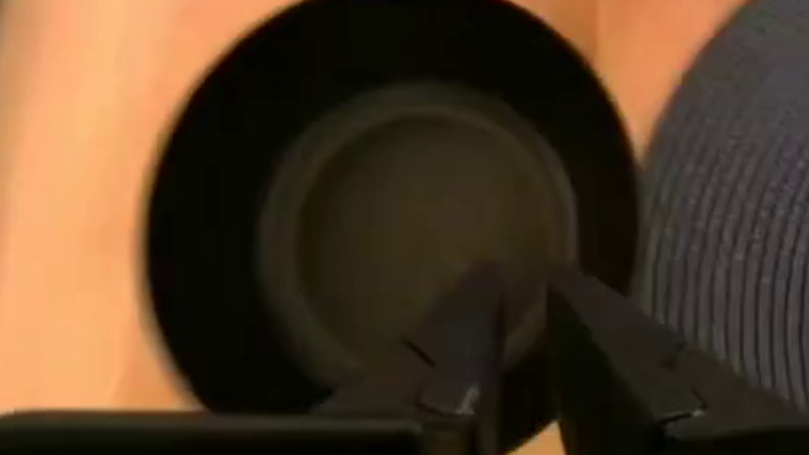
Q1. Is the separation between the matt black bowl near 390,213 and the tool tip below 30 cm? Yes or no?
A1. yes

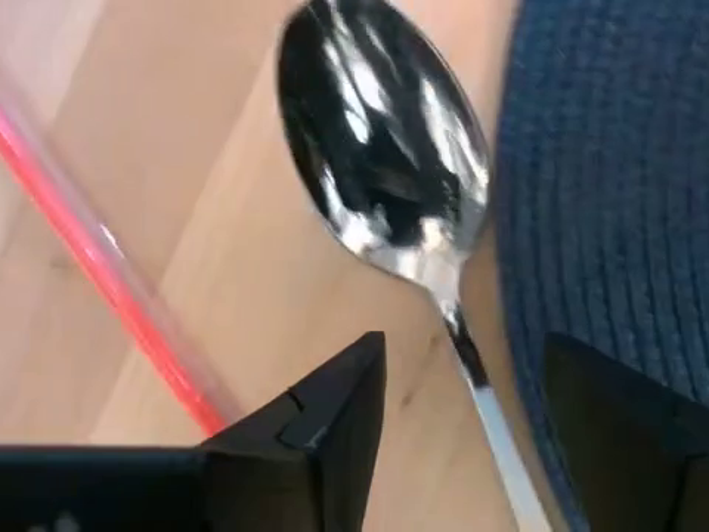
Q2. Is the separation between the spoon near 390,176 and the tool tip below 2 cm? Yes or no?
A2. no

